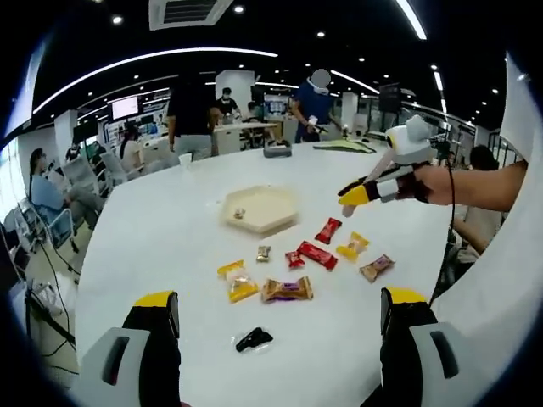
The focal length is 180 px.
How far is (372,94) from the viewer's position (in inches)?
182.10

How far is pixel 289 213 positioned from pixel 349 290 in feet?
0.838

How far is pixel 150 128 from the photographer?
4.398 metres

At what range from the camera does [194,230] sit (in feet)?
1.383

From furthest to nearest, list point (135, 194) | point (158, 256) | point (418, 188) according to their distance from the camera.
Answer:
point (135, 194)
point (158, 256)
point (418, 188)

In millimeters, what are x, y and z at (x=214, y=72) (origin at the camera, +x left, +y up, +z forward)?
(2062, 4501, 4442)

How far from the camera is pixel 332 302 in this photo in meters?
0.259

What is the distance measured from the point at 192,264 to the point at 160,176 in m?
0.682

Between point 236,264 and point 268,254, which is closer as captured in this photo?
point 236,264

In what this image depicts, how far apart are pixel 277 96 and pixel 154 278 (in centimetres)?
652.3

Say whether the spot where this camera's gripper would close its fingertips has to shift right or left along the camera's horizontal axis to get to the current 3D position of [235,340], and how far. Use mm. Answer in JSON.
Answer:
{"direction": "left", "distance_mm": 56}

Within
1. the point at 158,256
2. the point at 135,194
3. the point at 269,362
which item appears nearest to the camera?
the point at 269,362

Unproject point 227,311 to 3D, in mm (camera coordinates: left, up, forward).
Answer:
(77, -164, 245)

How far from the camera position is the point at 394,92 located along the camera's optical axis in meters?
1.354

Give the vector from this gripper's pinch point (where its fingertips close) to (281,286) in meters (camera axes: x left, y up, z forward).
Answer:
(-0.010, -0.073, 0.143)

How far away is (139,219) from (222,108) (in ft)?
12.935

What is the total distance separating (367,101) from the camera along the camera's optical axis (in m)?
4.761

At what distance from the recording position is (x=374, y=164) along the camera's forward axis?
0.983m

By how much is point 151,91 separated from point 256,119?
164.34 inches

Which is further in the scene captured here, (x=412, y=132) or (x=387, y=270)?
(x=387, y=270)

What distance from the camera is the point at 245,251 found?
366 millimetres

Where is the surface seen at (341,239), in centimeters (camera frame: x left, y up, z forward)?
(-15.2, -7.3, 39.8)

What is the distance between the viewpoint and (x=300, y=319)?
237 mm

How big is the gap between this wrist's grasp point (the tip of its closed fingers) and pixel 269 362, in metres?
0.165

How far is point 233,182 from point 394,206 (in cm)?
60.3

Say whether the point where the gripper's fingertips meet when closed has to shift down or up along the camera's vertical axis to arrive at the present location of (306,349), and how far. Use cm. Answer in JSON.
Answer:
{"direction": "down", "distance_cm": 14.7}

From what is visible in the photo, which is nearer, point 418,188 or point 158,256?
point 418,188
